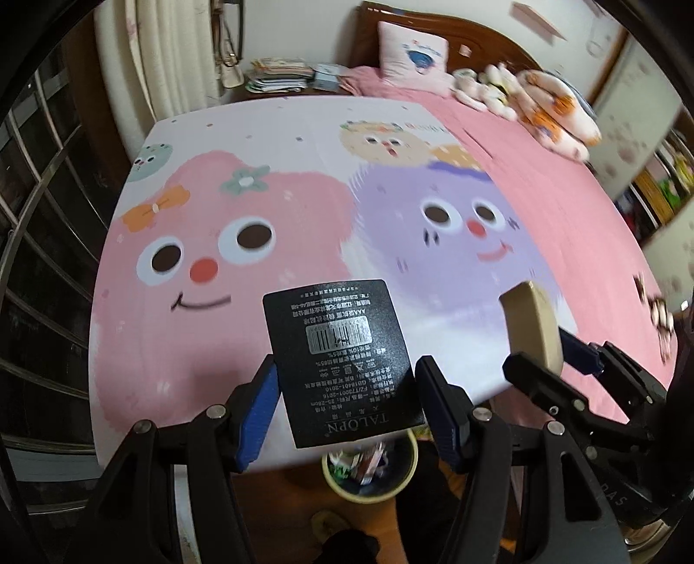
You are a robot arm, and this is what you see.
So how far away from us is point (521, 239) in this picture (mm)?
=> 369 mm.
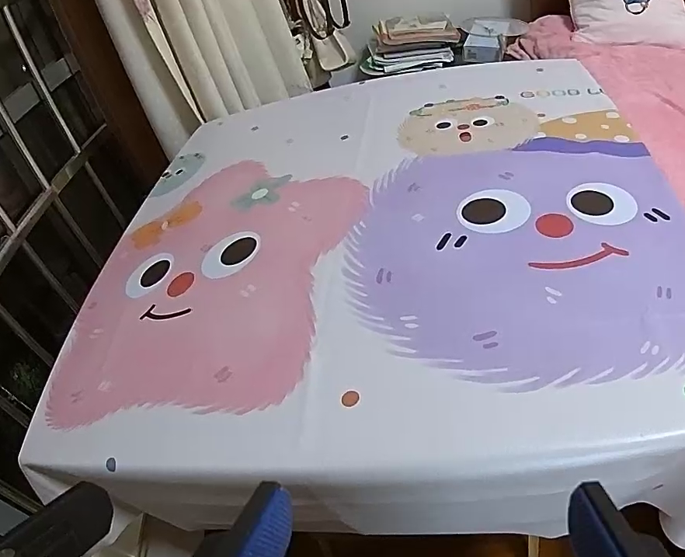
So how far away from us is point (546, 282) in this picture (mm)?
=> 337 mm.
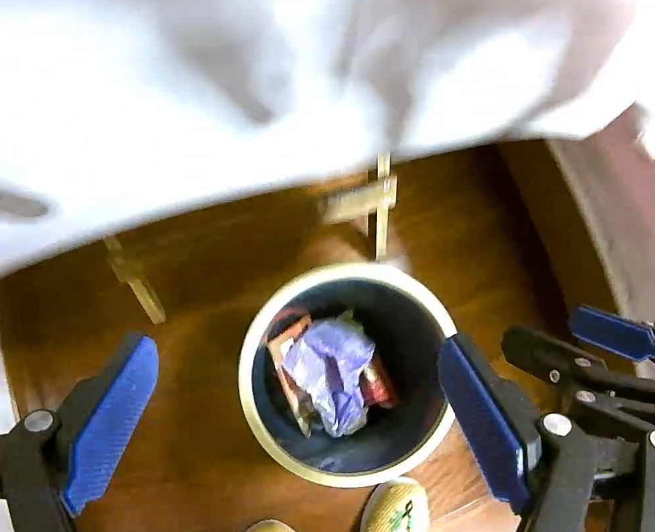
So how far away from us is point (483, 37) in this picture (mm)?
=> 110 mm.
